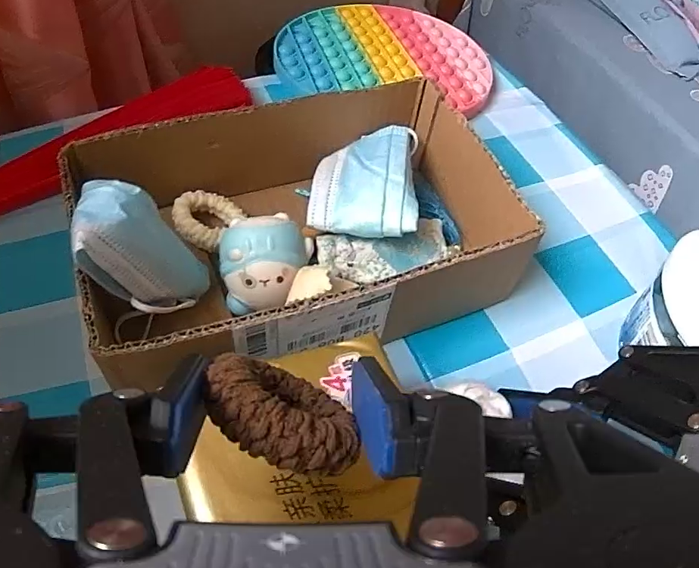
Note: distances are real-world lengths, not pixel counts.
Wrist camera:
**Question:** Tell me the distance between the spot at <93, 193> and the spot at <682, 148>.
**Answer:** Approx. 75.4 cm.

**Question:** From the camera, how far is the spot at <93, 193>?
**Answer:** Approx. 23.0 cm.

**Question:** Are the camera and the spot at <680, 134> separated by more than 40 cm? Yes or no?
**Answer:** Yes.

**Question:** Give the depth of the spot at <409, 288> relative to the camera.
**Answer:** Approx. 26.1 cm.

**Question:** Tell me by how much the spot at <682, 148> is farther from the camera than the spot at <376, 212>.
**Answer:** Approx. 38.3 cm.

